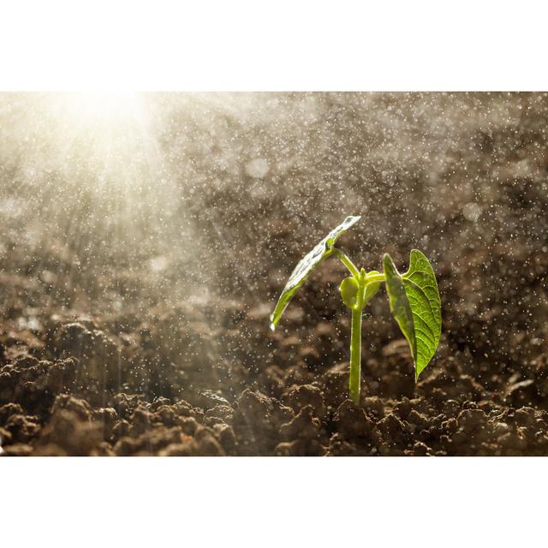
straight-line distance the young sprout seen at (x=365, y=285) to the green stem seen at (x=355, y=354) (mm): 38
deeper object, the point at (x=407, y=166) vs the seedling leaf seen at (x=415, y=306): point at (x=407, y=166)
the green stem seen at (x=355, y=354) depth (from camera) (mm): 393
depth reading for the young sprout seen at (x=365, y=285) (mm): 377
the point at (x=222, y=288)–the seedling leaf seen at (x=415, y=306) distance (mm): 145
camera-to-point at (x=222, y=288) distance (mm): 490
the point at (x=518, y=419) depth (mm): 431
the point at (x=16, y=384) distance from viewpoint (mm): 437
